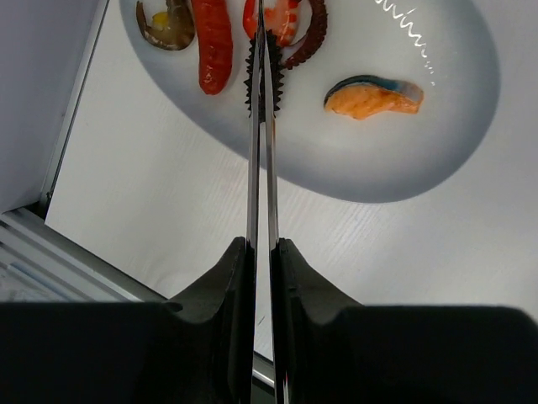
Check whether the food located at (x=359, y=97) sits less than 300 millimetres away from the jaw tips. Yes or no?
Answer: yes
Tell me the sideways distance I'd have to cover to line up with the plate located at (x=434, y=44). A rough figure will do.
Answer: Estimate: 13 centimetres right.
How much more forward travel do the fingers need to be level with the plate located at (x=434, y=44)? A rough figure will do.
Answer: 18 centimetres along the approach axis.
